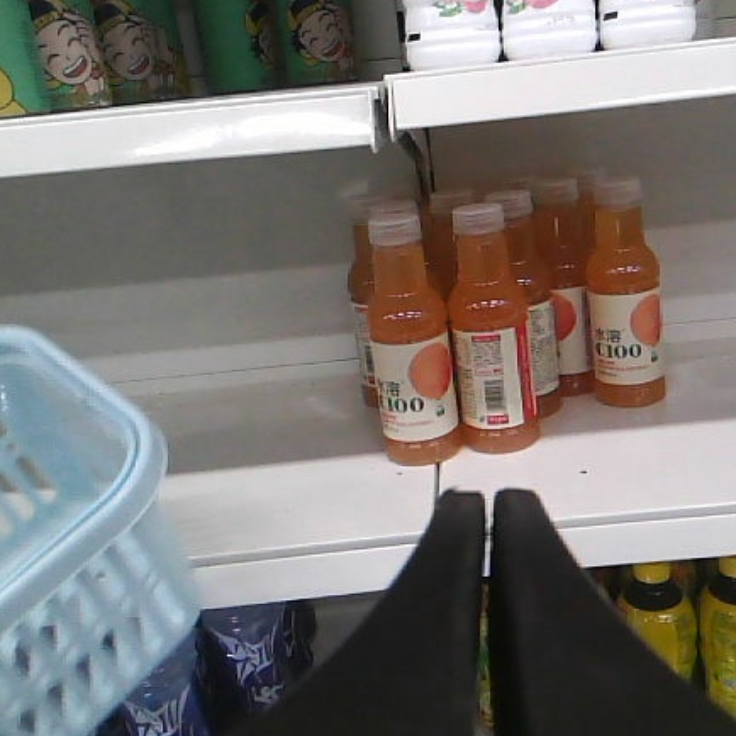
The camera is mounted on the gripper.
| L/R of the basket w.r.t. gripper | left |
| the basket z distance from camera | 13.4 inches |
